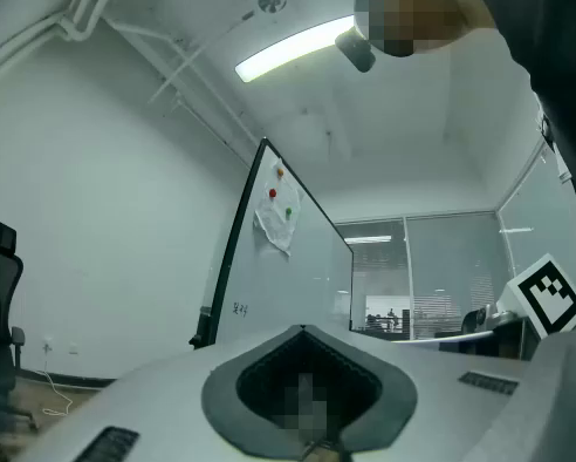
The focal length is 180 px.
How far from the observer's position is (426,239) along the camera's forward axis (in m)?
1.65

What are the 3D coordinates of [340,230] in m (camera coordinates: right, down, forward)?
(0.667, -0.010, 2.195)

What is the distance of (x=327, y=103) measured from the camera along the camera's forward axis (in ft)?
6.68

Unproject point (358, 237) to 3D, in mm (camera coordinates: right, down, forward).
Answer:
(862, 75, 2039)

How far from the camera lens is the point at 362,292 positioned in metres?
1.75

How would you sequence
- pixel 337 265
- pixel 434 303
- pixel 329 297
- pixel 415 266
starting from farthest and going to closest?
pixel 415 266 > pixel 434 303 > pixel 337 265 > pixel 329 297

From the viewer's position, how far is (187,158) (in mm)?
1987

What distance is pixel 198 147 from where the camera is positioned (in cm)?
212.0

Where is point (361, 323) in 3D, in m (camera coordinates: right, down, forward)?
(0.753, 0.963, 1.605)

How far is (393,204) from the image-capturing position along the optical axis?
2.00m

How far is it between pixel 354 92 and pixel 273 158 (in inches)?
85.39

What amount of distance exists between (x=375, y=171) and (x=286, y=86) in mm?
1701

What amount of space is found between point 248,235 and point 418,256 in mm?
1954

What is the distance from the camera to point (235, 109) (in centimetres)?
219.4

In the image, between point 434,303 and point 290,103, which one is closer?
point 434,303

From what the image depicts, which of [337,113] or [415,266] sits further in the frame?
[337,113]

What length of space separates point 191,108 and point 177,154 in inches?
24.80

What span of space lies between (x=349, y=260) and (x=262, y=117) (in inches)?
93.15

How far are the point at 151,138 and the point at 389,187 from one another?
2.96m

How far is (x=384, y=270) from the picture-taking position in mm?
1736

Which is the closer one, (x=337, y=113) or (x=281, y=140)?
(x=337, y=113)

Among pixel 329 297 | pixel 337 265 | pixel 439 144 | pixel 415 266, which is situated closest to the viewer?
pixel 329 297

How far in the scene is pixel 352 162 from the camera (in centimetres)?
263.3
